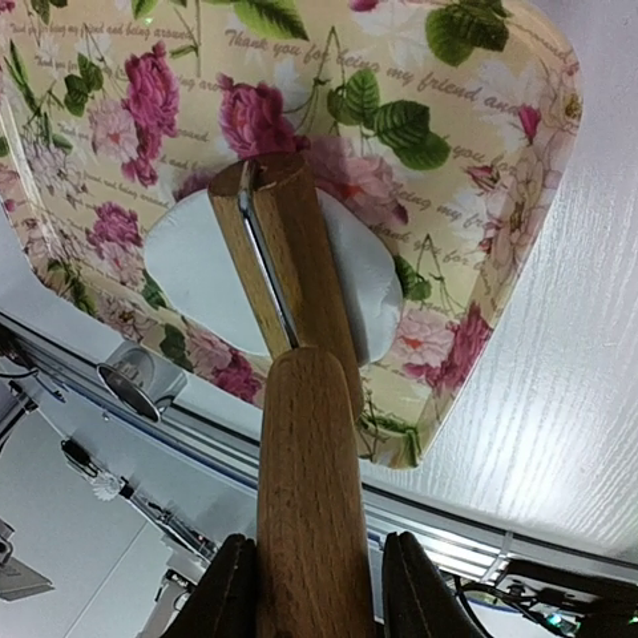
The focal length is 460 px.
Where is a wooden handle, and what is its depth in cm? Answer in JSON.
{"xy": [310, 545], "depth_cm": 8.6}
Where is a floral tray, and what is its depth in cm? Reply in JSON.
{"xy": [432, 113], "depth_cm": 11.0}
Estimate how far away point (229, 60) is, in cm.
12.4
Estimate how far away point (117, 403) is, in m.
0.43
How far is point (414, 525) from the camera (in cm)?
28.4
